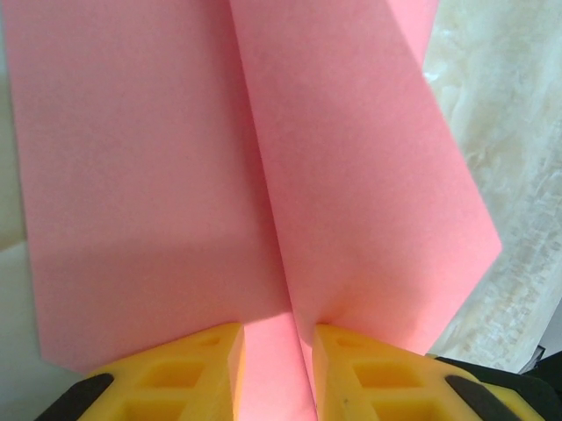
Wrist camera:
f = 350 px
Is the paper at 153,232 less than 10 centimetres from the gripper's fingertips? yes
